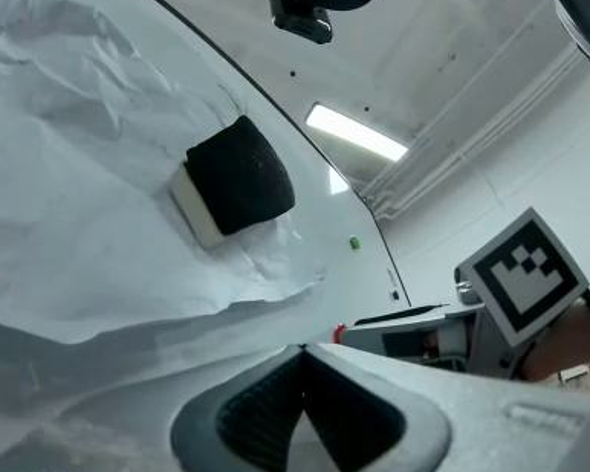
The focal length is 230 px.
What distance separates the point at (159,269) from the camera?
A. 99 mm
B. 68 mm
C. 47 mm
A
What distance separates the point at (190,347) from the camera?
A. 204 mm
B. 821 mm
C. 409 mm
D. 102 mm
D
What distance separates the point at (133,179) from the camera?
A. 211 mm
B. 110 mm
B
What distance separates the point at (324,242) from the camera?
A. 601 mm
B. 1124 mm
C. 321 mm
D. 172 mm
C
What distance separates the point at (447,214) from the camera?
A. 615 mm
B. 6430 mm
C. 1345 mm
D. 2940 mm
D
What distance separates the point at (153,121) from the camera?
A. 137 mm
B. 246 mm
A
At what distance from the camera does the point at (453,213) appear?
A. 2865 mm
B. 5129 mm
A
